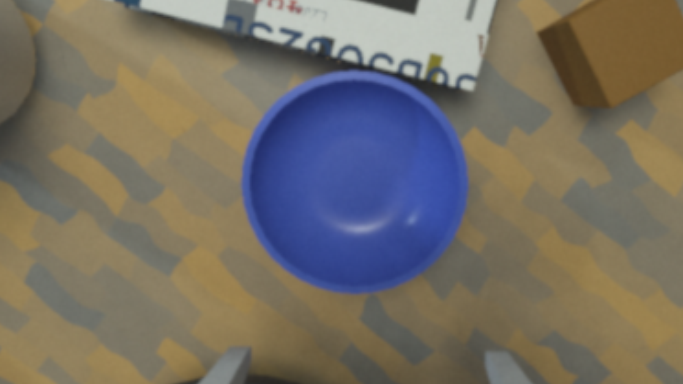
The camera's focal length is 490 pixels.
- axial distance tip to the bowl @ 355,182 (cm): 6.3
- gripper advance needed to reach the cube @ 621,43 (cm): 3.6
- tool tip to the spot at 340,280 along axis (cm): 4.2
- side shift to align with the cube @ 621,43 (cm): right: 8.5
- sideways move to the bowl @ 355,182 (cm): left: 0.6
- sideways offset of the spot at 340,280 from fingertips (cm): left: 1.1
